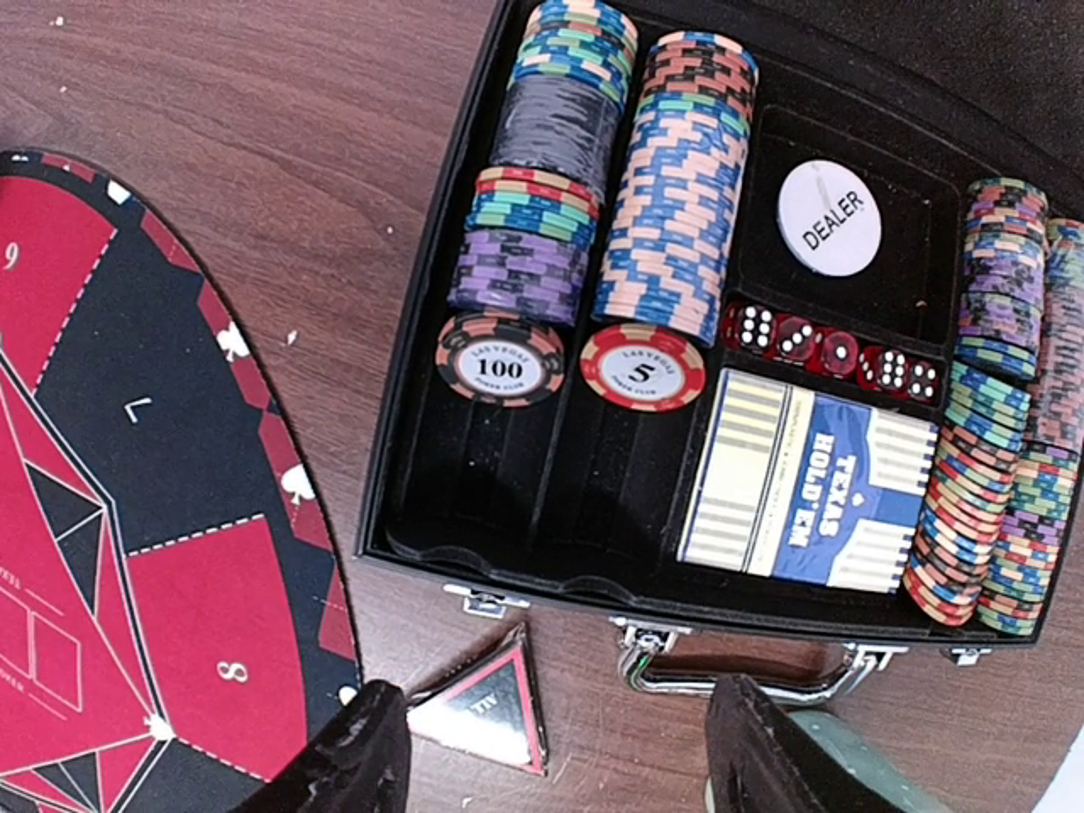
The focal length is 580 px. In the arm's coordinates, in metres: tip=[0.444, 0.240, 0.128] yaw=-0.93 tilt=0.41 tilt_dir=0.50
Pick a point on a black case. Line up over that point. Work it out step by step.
Black case: at (554, 500)
Spot straight below the gripper: (543, 585)
Offset right in the image ~ 0.006 m
Offset up in the image ~ 0.021 m
Image right, in the arm's axes = (cos(yaw), sin(yaw)) = (cos(-0.93), sin(-0.93)) = (0.598, -0.802)
Image up, in the arm's axes = (-sin(yaw), cos(yaw)) = (0.802, 0.598)
Move = offset right * image right + offset up * image up = 0.006 * (0.598, -0.802) + 0.021 * (0.802, 0.598) = (0.020, 0.008) m
Target = tip + move = (0.444, 0.240) + (0.020, 0.008) = (0.464, 0.248) m
Length of the move = sqrt(0.020**2 + 0.008**2) = 0.022 m
Lined up before the move (within 0.02 m)? 0.022 >= 0.02, so no
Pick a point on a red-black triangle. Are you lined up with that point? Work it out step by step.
Red-black triangle: at (483, 712)
Spot straight below the gripper: (543, 585)
Offset right in the image ~ -0.023 m
Offset up in the image ~ -0.064 m
Image right, in the arm's axes = (cos(yaw), sin(yaw)) = (cos(-0.93), sin(-0.93)) = (0.598, -0.802)
Image up, in the arm's axes = (-sin(yaw), cos(yaw)) = (0.802, 0.598)
Move = offset right * image right + offset up * image up = -0.023 * (0.598, -0.802) + (-0.064) * (0.802, 0.598) = (-0.065, -0.020) m
Target = tip + move = (0.444, 0.240) + (-0.065, -0.020) = (0.379, 0.220) m
Length of the move = sqrt((-0.065)**2 + (-0.020)**2) = 0.068 m
Lined up (within 0.02 m)? 0.068 >= 0.02, so no
